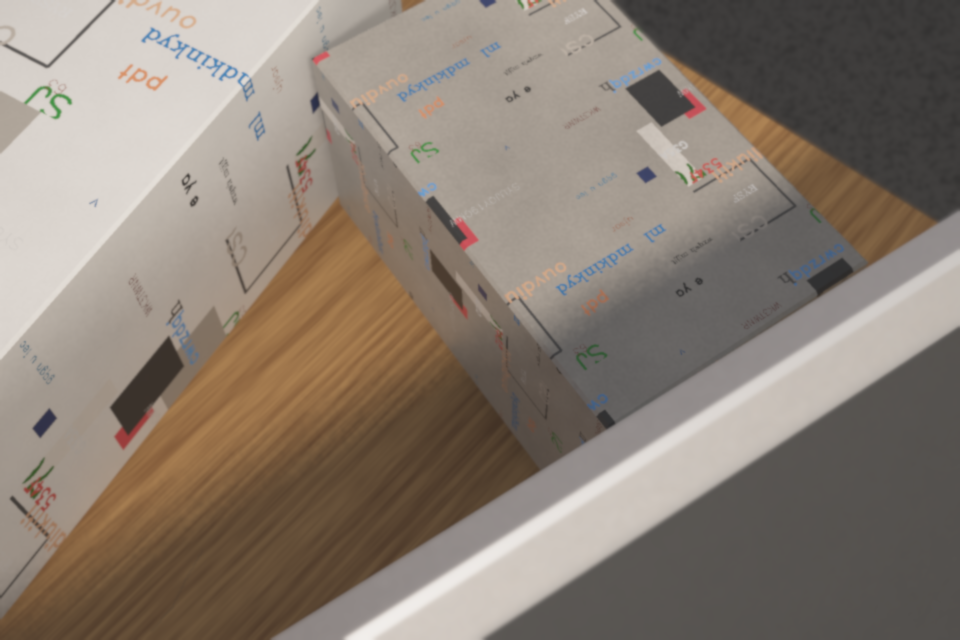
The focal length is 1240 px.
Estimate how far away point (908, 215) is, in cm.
35.4
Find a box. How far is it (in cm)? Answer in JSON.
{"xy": [564, 207], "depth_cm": 27.9}
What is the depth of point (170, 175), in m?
0.28
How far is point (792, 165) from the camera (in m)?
0.36
